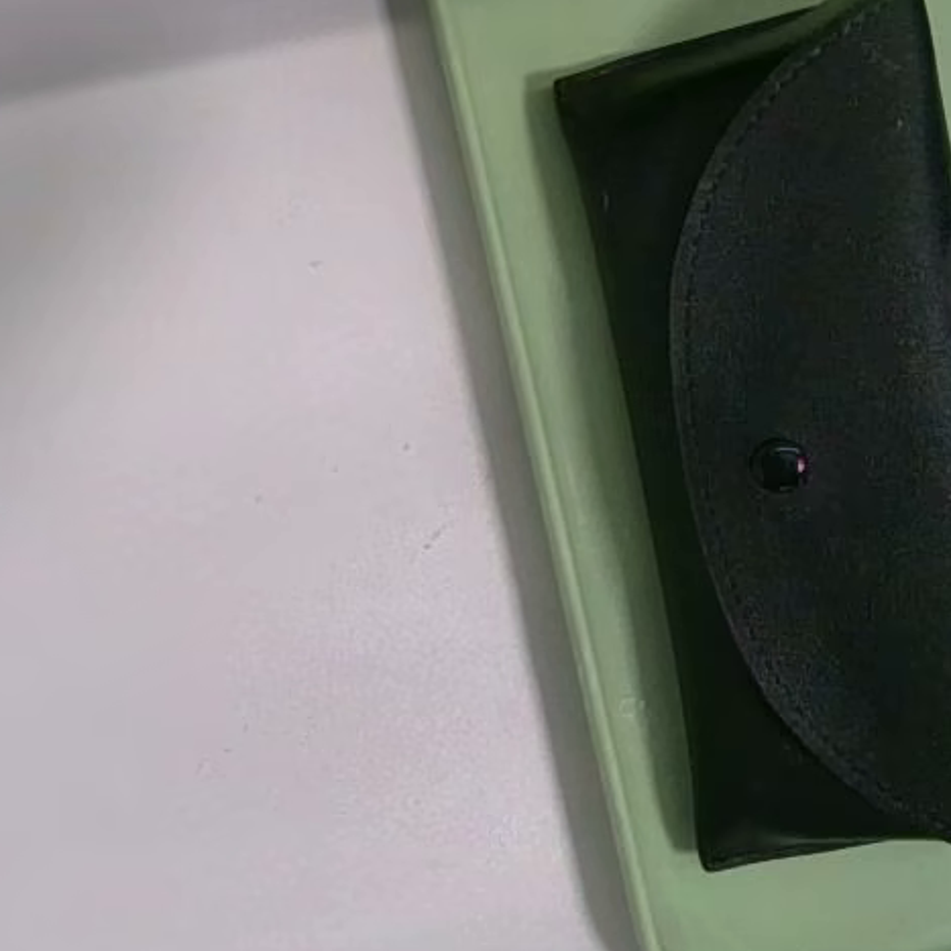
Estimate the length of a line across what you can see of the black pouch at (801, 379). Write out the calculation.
Actual size ~ 15.8 cm
Edges: (731, 32), (894, 838)
Size in the image = sqrt((894 - 731)**2 + (838 - 32)**2) = 822 px
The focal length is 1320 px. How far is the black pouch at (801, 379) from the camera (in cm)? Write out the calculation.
Depth = focal length * actual size / size in the image = 1320 * 15.8 / 822 = 25.4 cm
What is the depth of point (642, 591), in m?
0.271
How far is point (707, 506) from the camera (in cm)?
24.6
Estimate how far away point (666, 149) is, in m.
0.256
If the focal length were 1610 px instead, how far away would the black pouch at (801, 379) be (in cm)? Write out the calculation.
Depth = focal length * actual size / size in the image = 1610 * 15.8 / 822 = 30.9 cm
